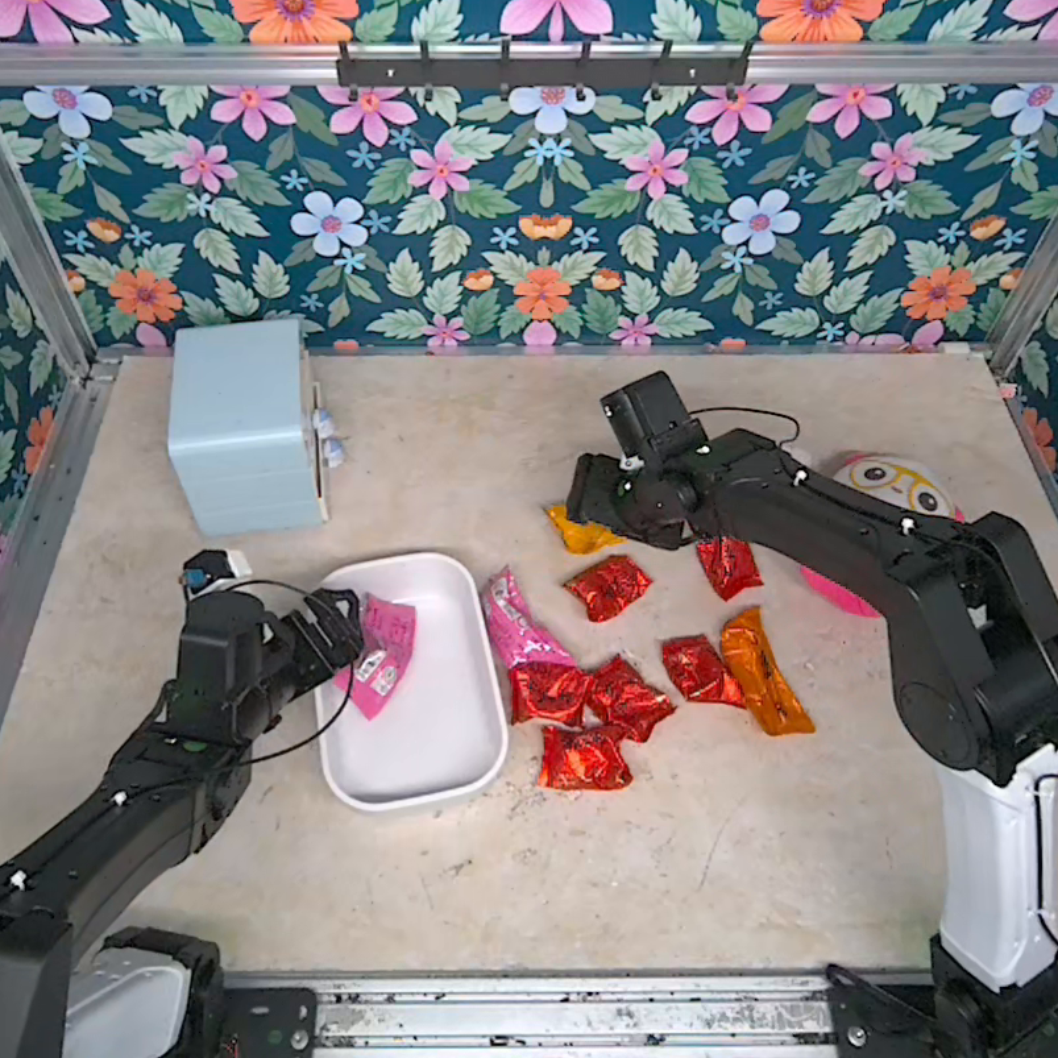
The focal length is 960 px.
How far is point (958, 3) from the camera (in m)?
0.92
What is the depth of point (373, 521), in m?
1.07
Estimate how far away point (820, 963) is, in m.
0.79
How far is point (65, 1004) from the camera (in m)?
0.45
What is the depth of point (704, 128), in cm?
103.3
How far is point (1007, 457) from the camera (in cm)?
113.5
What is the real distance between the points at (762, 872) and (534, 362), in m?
0.63
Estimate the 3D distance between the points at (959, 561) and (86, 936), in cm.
53.3
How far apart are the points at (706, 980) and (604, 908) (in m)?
0.10
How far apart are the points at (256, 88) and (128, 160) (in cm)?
17.3
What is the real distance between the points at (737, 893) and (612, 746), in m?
0.16
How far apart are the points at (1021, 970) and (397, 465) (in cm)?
74.3
